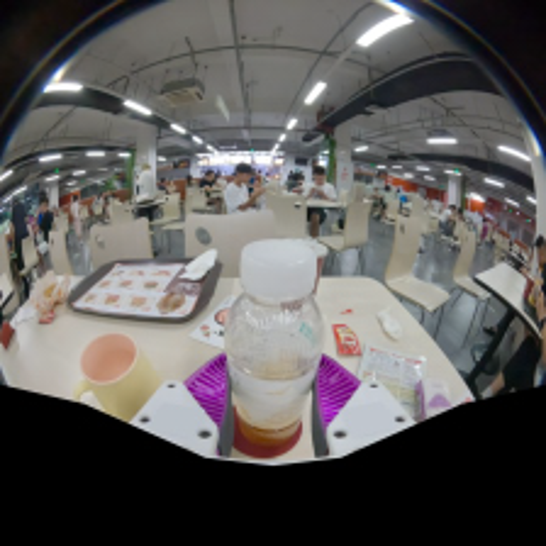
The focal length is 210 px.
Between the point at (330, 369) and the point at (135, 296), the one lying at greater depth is the point at (135, 296).
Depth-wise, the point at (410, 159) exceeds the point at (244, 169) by 3.29 meters.
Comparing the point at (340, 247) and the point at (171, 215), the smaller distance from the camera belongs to the point at (340, 247).
